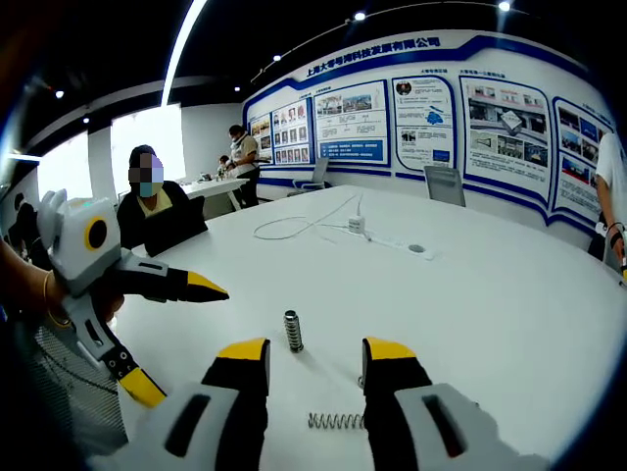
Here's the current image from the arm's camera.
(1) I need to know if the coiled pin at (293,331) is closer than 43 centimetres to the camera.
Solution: Yes
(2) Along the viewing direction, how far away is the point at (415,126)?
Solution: 169 centimetres
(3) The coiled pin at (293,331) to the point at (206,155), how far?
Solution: 477 centimetres
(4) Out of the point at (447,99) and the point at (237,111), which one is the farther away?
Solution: The point at (237,111)
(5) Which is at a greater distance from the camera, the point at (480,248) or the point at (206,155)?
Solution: The point at (206,155)
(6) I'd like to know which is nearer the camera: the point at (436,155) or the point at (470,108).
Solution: The point at (470,108)
